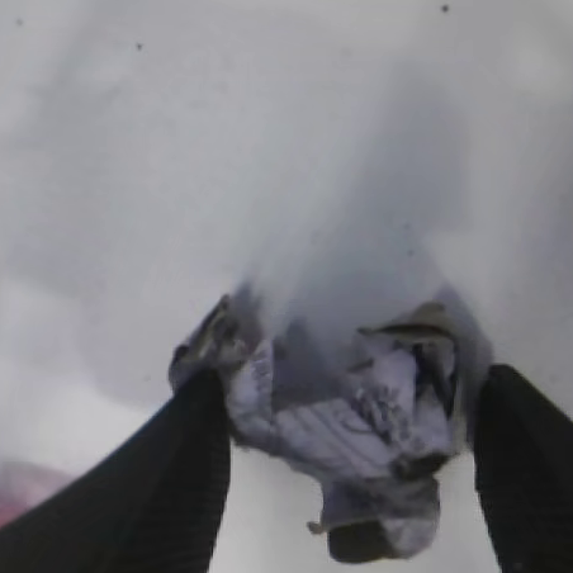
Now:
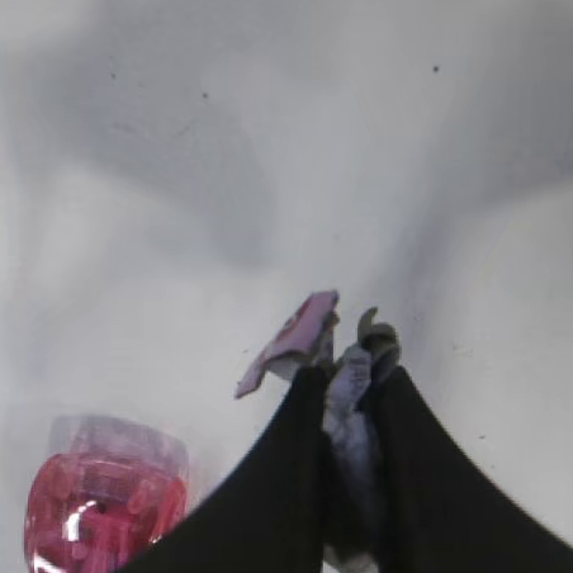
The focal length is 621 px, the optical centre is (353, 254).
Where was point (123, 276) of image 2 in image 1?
[17, 284]
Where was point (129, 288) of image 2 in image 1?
[26, 298]
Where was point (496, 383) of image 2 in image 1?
hidden
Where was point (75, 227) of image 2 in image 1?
out of view
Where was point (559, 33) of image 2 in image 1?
out of view
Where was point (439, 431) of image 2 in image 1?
on the gripper
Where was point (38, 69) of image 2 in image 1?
out of view
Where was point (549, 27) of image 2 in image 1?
out of view
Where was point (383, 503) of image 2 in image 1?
on the gripper
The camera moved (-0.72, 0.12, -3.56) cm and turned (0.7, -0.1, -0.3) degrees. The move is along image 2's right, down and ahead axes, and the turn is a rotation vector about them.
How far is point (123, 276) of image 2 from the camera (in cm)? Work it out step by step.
Match in image 1: (17, 284)
Lens distortion: small
Corrected for the turn = (17, 284) rotated by (-0.7, 0.1, 0.3) degrees = (18, 290)
Parallax in x = 18 - 123 = -105 px
Pixels from centre = 18 - 353 = -335 px
Depth = (focal length * move right - pixels from centre * move ahead) / parallax = (621 * (-0.72) - (-335) * (-3.56)) / (-105) = (-447.12 - 1192.6) / (-105) = -1639.72 / (-105) = 15.6 cm
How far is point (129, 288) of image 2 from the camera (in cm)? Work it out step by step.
Match in image 1: (26, 298)
Lens distortion: small
Corrected for the turn = (26, 298) rotated by (-0.7, 0.1, 0.3) degrees = (27, 304)
Parallax in x = 27 - 129 = -102 px
Pixels from centre = 27 - 353 = -326 px
Depth = (focal length * move right - pixels from centre * move ahead) / parallax = (621 * (-0.72) - (-326) * (-3.56)) / (-102) = (-447.12 - 1160.56) / (-102) = -1607.68 / (-102) = 15.8 cm
